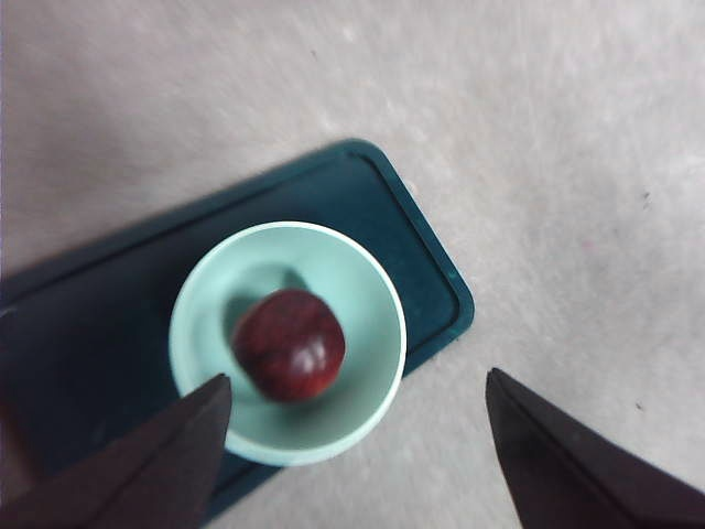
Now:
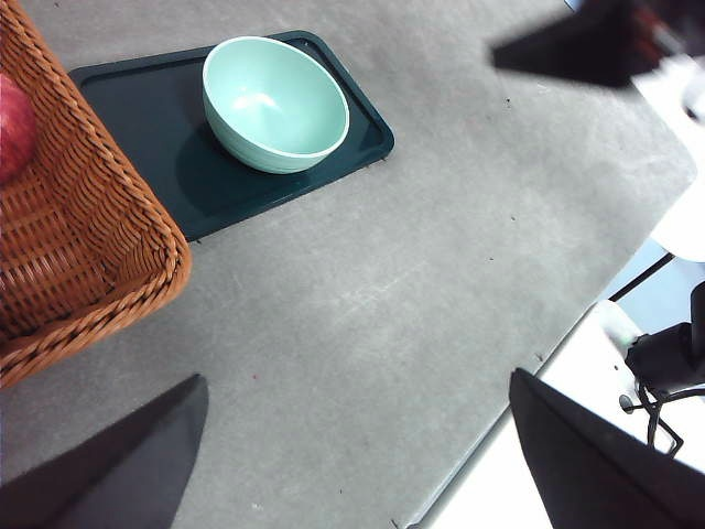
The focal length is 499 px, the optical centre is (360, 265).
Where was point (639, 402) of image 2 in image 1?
out of view
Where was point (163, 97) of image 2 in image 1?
[137, 298]
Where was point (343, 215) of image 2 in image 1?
[387, 454]
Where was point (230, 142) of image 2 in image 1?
hidden
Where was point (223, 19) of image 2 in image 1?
[240, 133]
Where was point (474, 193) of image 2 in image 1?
[584, 373]
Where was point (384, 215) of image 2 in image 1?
[450, 442]
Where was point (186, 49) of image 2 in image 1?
[181, 198]
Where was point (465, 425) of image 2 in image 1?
out of view
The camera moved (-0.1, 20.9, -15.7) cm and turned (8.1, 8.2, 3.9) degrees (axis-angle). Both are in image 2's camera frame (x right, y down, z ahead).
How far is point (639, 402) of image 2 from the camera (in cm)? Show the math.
Match in image 1: out of view, so can't triangulate
Depth by eye ≈ 51.2 cm
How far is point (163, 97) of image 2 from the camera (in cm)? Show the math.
Match in image 1: (137, 298)
Lens distortion: small
Corrected for the turn = (137, 298) rotated by (-8.1, -8.2, -3.9) degrees = (44, 395)
Parallax in y = 395 − 97 = 298 px
Pixels from centre = 395 − 265 = 130 px
Depth = (focal length × move down − pixels from centre × move ahead) / parallax = (499 × 20.9 − 130 × (-15.7)) / 298 = (10429.1 − (-2041)) / 298 = 12470.1 / 298 = 41.8 cm
